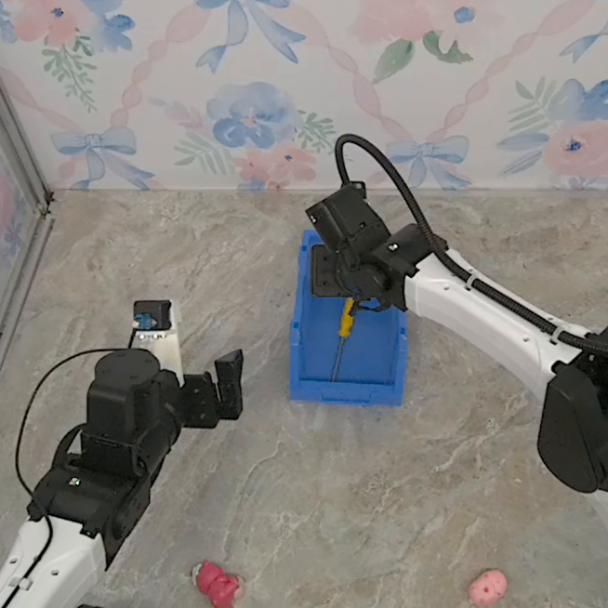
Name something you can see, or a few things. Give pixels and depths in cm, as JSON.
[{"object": "dark pink toy", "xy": [221, 588], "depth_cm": 79.0}]
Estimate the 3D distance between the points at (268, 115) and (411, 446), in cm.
56.9
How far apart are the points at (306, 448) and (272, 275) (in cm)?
29.7
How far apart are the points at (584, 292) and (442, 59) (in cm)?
42.4
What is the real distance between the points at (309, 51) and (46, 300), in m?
0.562
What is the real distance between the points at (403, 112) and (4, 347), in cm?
72.2
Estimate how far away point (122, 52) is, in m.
1.048
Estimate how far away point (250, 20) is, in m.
1.013
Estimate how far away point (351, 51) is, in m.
1.045
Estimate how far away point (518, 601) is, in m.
0.816
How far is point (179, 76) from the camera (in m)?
1.080
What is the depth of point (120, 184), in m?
1.248
